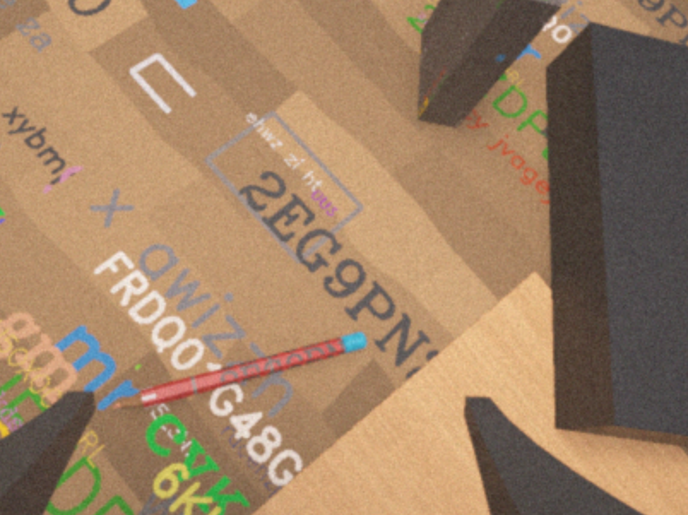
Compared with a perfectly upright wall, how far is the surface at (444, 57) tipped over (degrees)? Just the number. 0
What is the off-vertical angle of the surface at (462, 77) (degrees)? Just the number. 0
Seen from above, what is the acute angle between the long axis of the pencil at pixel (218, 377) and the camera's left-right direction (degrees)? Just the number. 17
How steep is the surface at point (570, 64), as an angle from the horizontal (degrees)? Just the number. 90
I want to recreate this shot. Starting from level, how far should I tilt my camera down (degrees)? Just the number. 68
